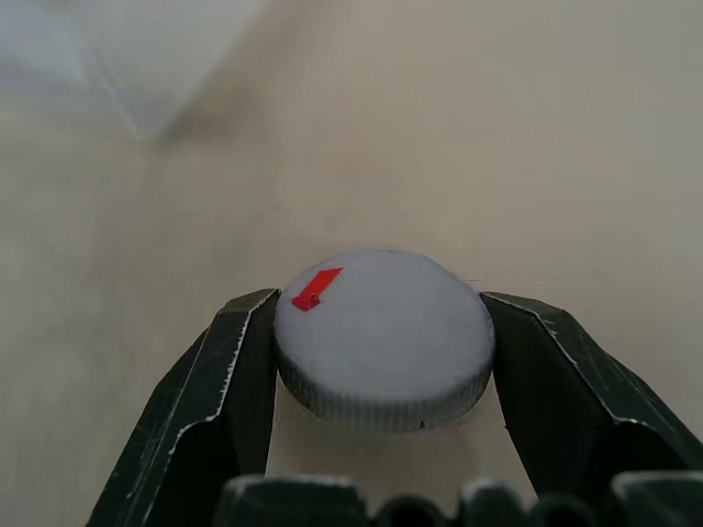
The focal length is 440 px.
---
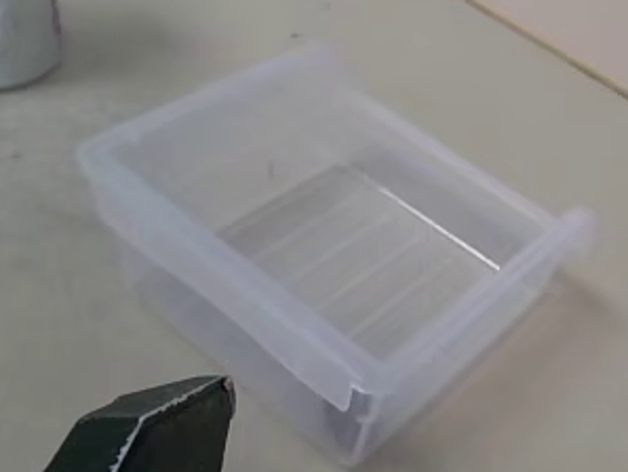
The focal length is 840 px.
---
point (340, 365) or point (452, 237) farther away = point (452, 237)
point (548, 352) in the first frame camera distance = 7.0 cm
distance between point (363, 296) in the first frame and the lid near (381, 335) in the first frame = 1.1 cm
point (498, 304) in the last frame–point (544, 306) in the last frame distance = 3.7 cm
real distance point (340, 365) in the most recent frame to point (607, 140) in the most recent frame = 18.2 cm
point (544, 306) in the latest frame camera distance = 25.5 cm
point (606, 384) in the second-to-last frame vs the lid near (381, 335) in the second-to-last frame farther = the lid near (381, 335) in the second-to-last frame
